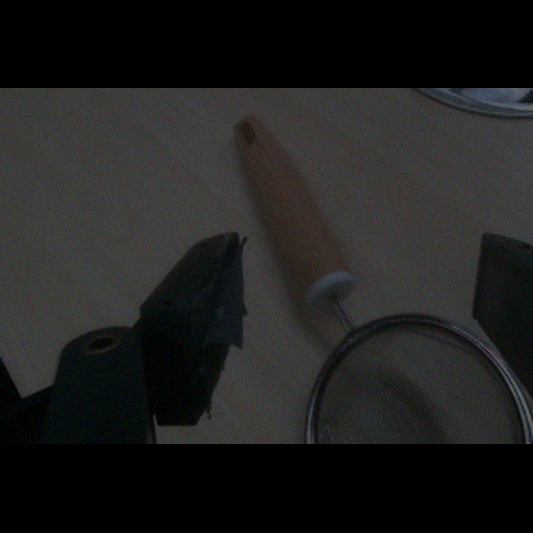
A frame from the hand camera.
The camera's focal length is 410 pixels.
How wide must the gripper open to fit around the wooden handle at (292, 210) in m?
0.023 m
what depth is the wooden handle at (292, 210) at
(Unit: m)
0.175 m
